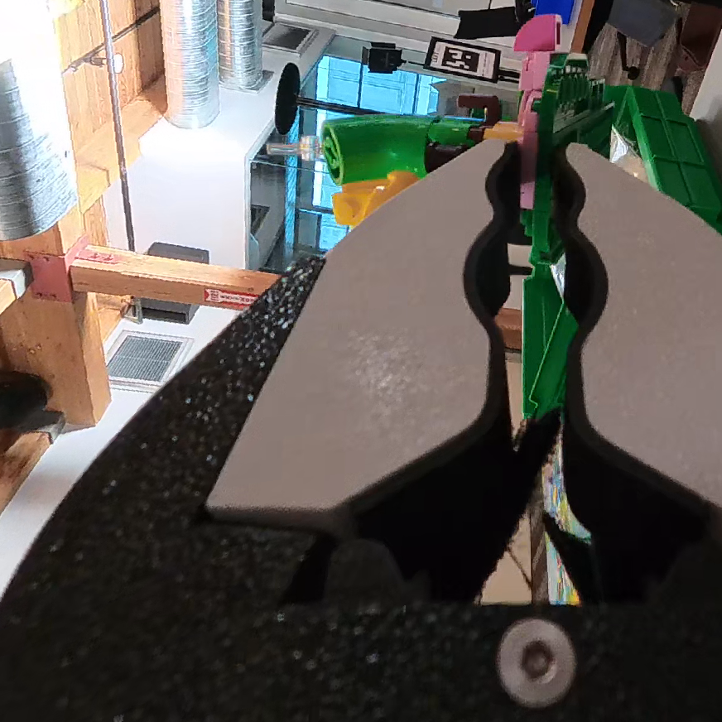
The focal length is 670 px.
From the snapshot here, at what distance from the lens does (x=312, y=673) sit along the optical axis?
0.190ft

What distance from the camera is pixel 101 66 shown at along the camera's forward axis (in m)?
4.985

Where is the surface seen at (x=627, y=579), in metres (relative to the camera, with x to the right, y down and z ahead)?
(0.155, 0.120, 0.390)

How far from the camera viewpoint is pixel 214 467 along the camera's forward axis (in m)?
0.077

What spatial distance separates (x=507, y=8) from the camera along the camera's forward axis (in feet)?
10.296

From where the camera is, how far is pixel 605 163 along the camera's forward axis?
10.5cm

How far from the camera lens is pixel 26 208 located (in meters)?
3.107

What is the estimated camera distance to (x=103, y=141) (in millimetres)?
5143

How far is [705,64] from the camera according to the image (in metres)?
1.706

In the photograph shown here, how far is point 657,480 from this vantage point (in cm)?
6.6
